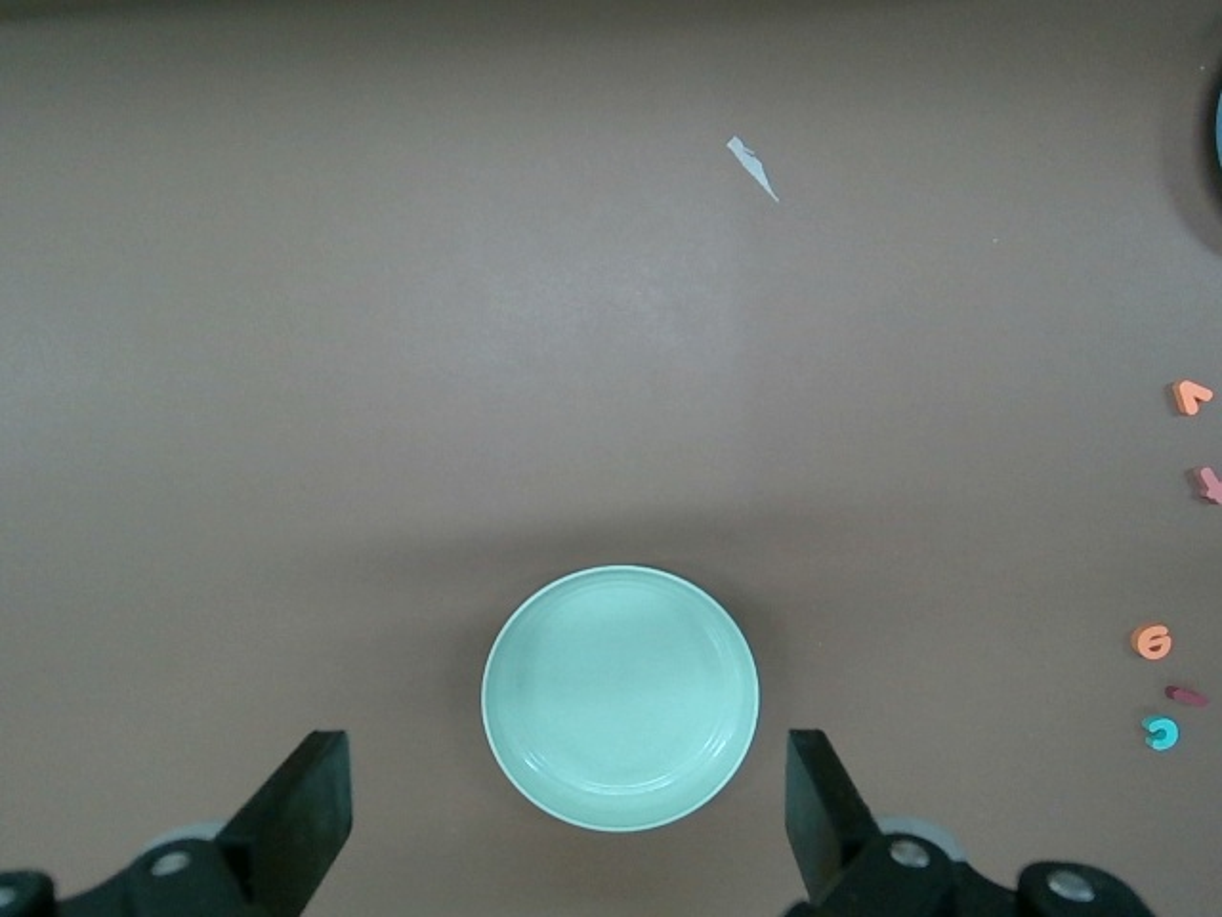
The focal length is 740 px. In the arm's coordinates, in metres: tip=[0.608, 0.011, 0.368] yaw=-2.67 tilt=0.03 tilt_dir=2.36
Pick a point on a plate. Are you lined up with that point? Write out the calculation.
Plate: pixel (621, 686)
Going straight down, the gripper lands at: (598, 492)
Gap right in the picture ~ 0.014 m
Gap up in the picture ~ -0.143 m
Picture right, in the arm's axes = (cos(yaw), sin(yaw)) = (cos(-2.67), sin(-2.67)) = (-0.891, -0.454)
Picture up, in the arm's axes = (-sin(yaw), cos(yaw)) = (0.454, -0.891)
Move = gap right * picture right + gap up * picture up = 0.014 * (-0.891, -0.454) + (-0.143) * (0.454, -0.891) = (-0.077, 0.121) m
Target = tip + move = (0.608, 0.011) + (-0.077, 0.121) = (0.531, 0.132) m
Distance to move = sqrt((-0.077)**2 + 0.121**2) = 0.143 m
Lined up (within 0.02 m)? 0.143 >= 0.02, so no
